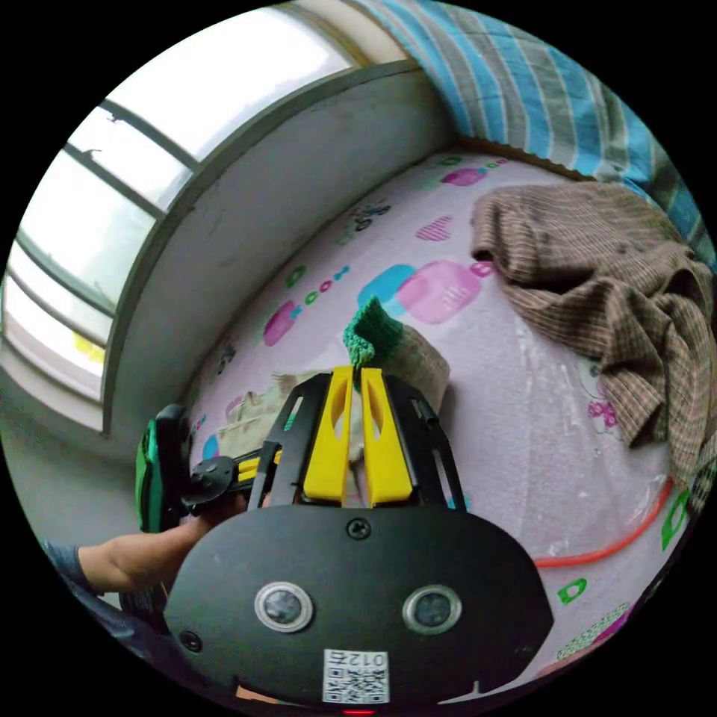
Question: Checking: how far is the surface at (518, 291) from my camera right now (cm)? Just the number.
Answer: 19.7

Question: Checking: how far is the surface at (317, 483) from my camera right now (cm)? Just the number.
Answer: 6.0

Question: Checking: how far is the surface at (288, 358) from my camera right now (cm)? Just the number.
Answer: 42.8

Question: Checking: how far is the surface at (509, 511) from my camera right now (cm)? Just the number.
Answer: 15.1

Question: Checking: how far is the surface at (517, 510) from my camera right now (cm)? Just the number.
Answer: 14.7

